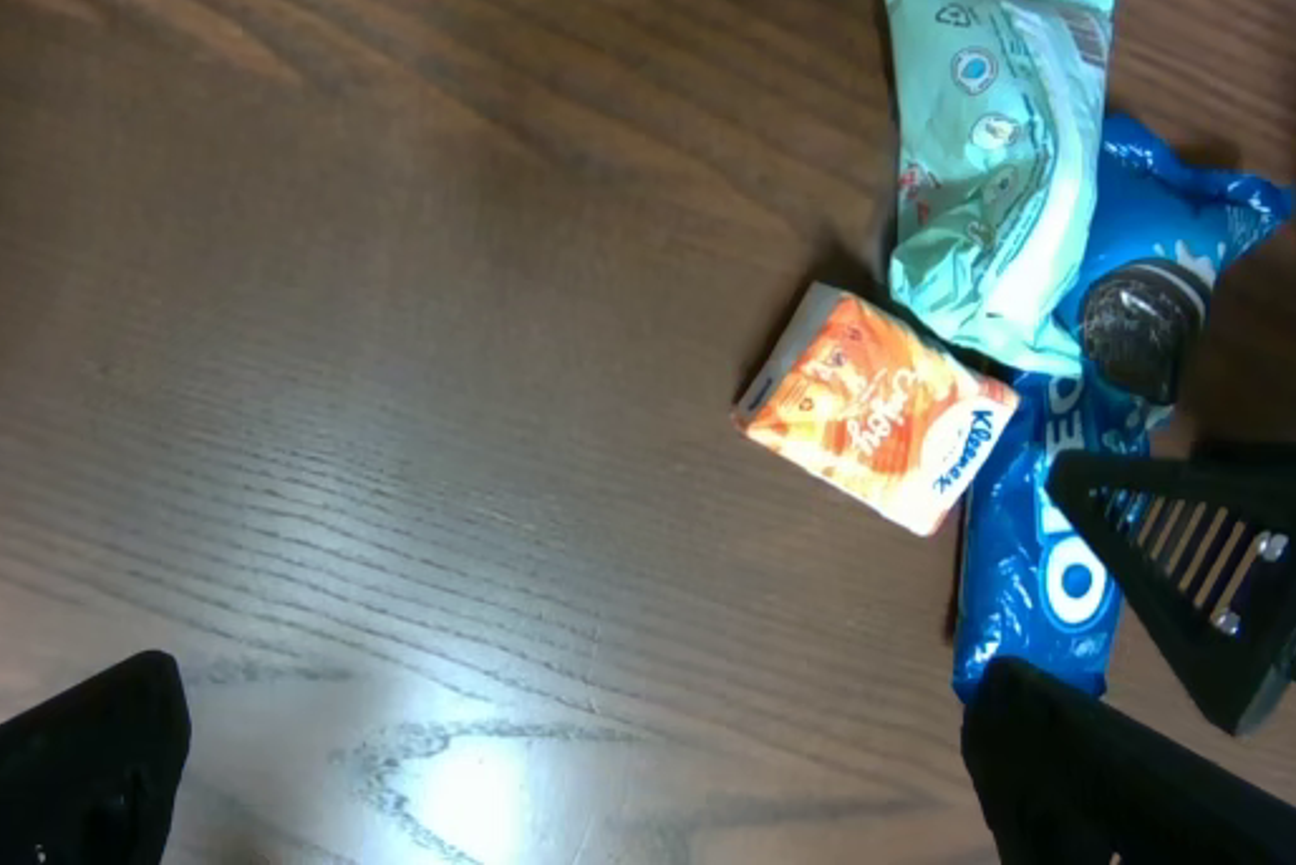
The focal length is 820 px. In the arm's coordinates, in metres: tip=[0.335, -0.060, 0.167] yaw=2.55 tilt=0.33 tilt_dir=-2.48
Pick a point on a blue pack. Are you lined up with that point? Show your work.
Blue pack: pixel (1178, 220)
Going straight down, the gripper lands at: (511, 439)
Error right in the picture ≈ 0.196 m
Error up in the picture ≈ 0.071 m
Picture right, in the arm's axes = (cos(yaw), sin(yaw)) = (cos(2.55), sin(2.55)) = (-0.830, 0.558)
Picture up, in the arm's axes = (-sin(yaw), cos(yaw)) = (-0.558, -0.830)
Move = error right × picture right + error up × picture up = 0.196 × (-0.830, 0.558) + 0.071 × (-0.558, -0.830) = (-0.202, 0.050) m
Goal = tip + move = (0.335, -0.060) + (-0.202, 0.050) = (0.133, -0.010) m
Length of the move = √((-0.202)² + 0.050²) = 0.208 m
Lined up (within 0.02 m)? 0.208 ≥ 0.02, so no
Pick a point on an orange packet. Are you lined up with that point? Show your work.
Orange packet: pixel (863, 402)
Going straight down, the gripper lands at: (511, 439)
Error right in the picture ≈ 0.105 m
Error up in the picture ≈ 0.016 m
Picture right, in the arm's axes = (cos(yaw), sin(yaw)) = (cos(2.55), sin(2.55)) = (-0.830, 0.558)
Picture up, in the arm's axes = (-sin(yaw), cos(yaw)) = (-0.558, -0.830)
Move = error right × picture right + error up × picture up = 0.105 × (-0.830, 0.558) + 0.016 × (-0.558, -0.830) = (-0.096, 0.045) m
Goal = tip + move = (0.335, -0.060) + (-0.096, 0.045) = (0.239, -0.015) m
Length of the move = √((-0.096)² + 0.045²) = 0.106 m
Lined up (within 0.02 m)? 0.106 ≥ 0.02, so no
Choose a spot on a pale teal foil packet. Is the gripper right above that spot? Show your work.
Pale teal foil packet: pixel (999, 49)
Going straight down, the gripper lands at: (511, 439)
Error right in the picture ≈ 0.135 m
Error up in the picture ≈ 0.117 m
Picture right, in the arm's axes = (cos(yaw), sin(yaw)) = (cos(2.55), sin(2.55)) = (-0.830, 0.558)
Picture up, in the arm's axes = (-sin(yaw), cos(yaw)) = (-0.558, -0.830)
Move = error right × picture right + error up × picture up = 0.135 × (-0.830, 0.558) + 0.117 × (-0.558, -0.830) = (-0.177, -0.022) m
Goal = tip + move = (0.335, -0.060) + (-0.177, -0.022) = (0.158, -0.082) m
Length of the move = √((-0.177)² + (-0.022)²) = 0.178 m
Lined up (within 0.02 m)? 0.178 ≥ 0.02, so no
